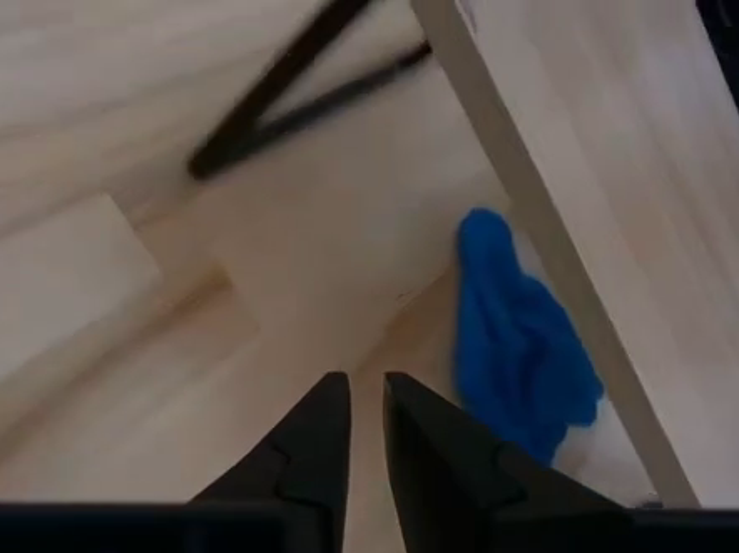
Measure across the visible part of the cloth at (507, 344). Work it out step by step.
Physical size ~ 13.7 cm
Edges: (458, 250), (558, 443)
Size in the image = sqrt((558 - 458)**2 + (443 - 250)**2) = 217 px
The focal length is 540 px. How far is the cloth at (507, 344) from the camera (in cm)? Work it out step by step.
Distance = focal length * physical size / size in the image = 540 * 13.7 / 217 = 34.1 cm
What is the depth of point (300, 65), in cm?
17.3
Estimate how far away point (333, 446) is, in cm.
7.2
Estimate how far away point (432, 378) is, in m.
0.32
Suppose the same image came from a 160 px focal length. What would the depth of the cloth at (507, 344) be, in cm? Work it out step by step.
Distance = focal length * physical size / size in the image = 160 * 13.7 / 217 = 10.1 cm
